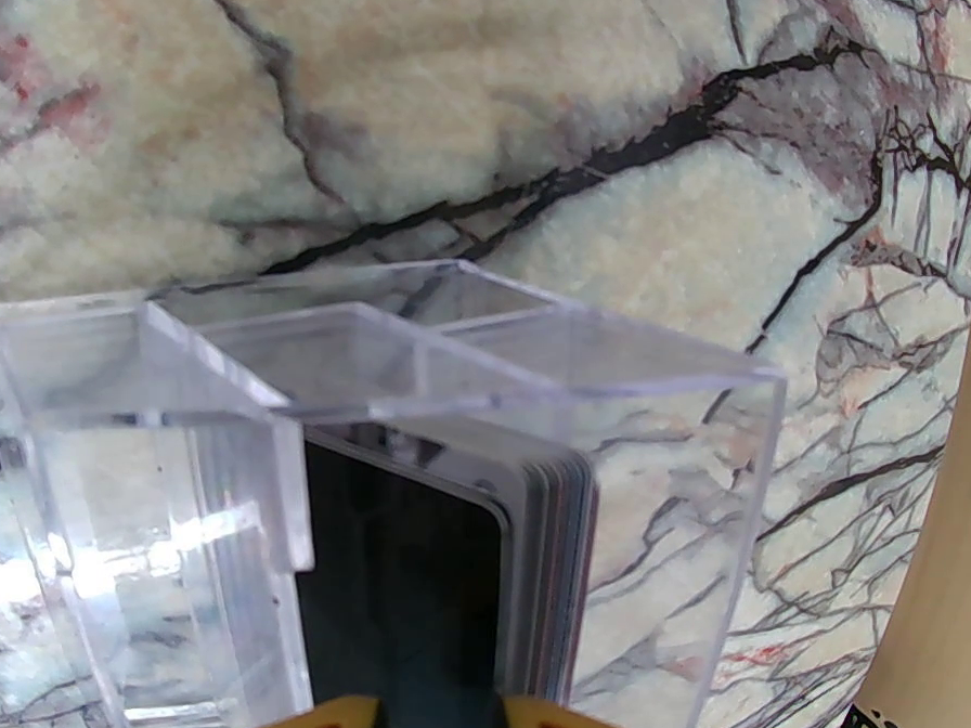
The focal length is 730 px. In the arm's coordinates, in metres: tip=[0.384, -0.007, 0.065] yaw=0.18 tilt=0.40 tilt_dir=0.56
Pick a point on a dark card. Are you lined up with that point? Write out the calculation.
Dark card: at (405, 589)
Where the gripper would land: (461, 666)
Gap right in the image ≈ -0.004 m
Gap up in the image ≈ 0.011 m
Image right, in the arm's axes = (cos(yaw), sin(yaw)) = (cos(0.18), sin(0.18)) = (0.984, 0.179)
Image up, in the arm's axes = (-sin(yaw), cos(yaw)) = (-0.179, 0.984)
Move = gap right × image right + gap up × image up = -0.004 × (0.984, 0.179) + 0.011 × (-0.179, 0.984) = (-0.006, 0.010) m
New position = tip + move = (0.384, -0.007) + (-0.006, 0.010) = (0.378, 0.003) m
Distance to move = √((-0.006)² + 0.010²) = 0.012 m
Lined up (within 0.02 m)? 0.012 < 0.02, so yes
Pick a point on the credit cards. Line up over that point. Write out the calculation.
Credit cards: at (557, 569)
Where the gripper would land: (461, 666)
Gap right in the image ≈ 0.011 m
Gap up in the image ≈ 0.017 m
Image right, in the arm's axes = (cos(yaw), sin(yaw)) = (cos(0.18), sin(0.18)) = (0.984, 0.179)
Image up, in the arm's axes = (-sin(yaw), cos(yaw)) = (-0.179, 0.984)
Move = gap right × image right + gap up × image up = 0.011 × (0.984, 0.179) + 0.017 × (-0.179, 0.984) = (0.008, 0.019) m
New position = tip + move = (0.384, -0.007) + (0.008, 0.019) = (0.392, 0.012) m
Distance to move = √(0.008² + 0.019²) = 0.021 m
Already lined up (within 0.02 m)? 0.021 ≥ 0.02, so no
